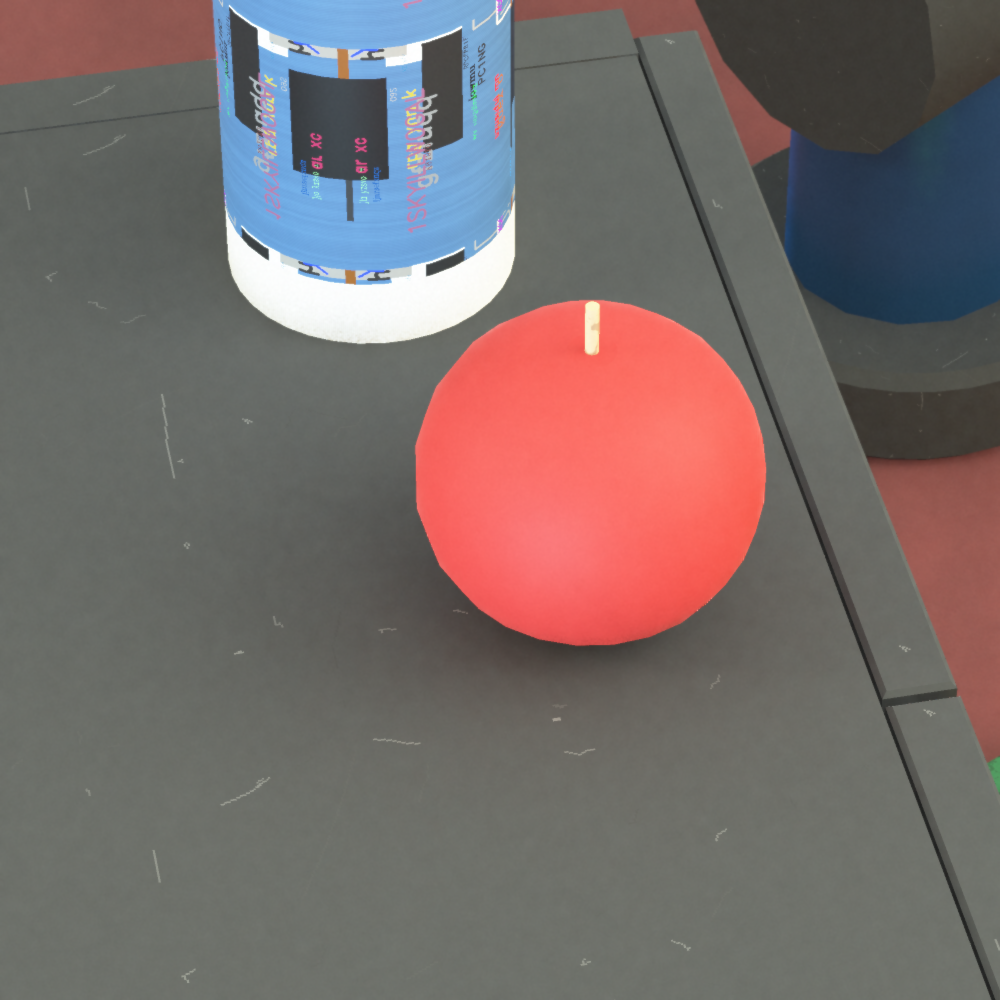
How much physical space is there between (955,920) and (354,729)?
11.3 cm

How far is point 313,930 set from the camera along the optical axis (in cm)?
72.6

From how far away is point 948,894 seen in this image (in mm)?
731

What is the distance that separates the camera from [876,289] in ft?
4.226

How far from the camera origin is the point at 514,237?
86.2 centimetres

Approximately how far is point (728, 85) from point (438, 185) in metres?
0.635

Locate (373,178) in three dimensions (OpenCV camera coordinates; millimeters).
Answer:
(-24, -61, 810)

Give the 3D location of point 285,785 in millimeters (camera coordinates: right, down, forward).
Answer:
(-38, 50, 751)

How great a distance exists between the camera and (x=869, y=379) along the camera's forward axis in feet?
4.196

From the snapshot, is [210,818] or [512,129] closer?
[210,818]

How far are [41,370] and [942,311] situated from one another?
0.513m

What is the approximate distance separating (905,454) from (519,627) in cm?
54.9

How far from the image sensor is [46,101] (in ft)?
2.936

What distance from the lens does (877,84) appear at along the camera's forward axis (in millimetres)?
1208

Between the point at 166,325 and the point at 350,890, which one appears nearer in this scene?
the point at 350,890

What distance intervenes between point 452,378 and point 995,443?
1.850ft

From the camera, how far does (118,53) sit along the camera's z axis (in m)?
1.454

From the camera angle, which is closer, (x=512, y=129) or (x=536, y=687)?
(x=536, y=687)

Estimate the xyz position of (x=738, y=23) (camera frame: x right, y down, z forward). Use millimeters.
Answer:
(69, -139, 1241)

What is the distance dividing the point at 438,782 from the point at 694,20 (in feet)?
2.465

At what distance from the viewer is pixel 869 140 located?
4.012ft
